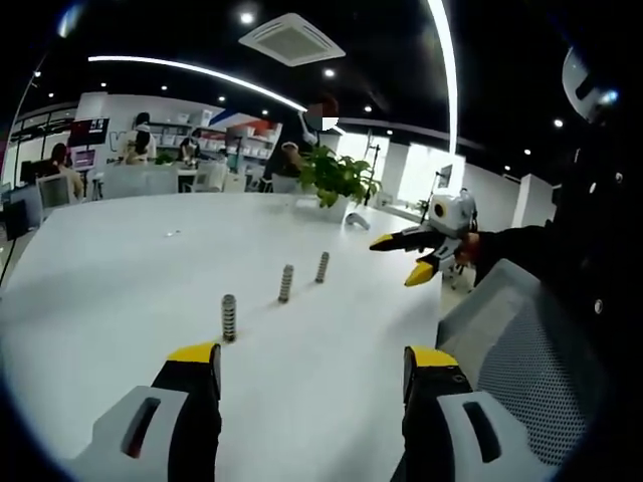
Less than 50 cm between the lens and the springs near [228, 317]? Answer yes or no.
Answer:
yes
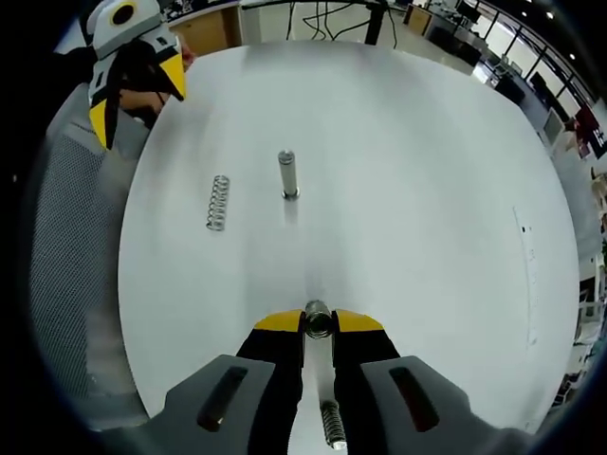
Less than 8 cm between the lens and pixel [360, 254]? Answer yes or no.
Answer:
no
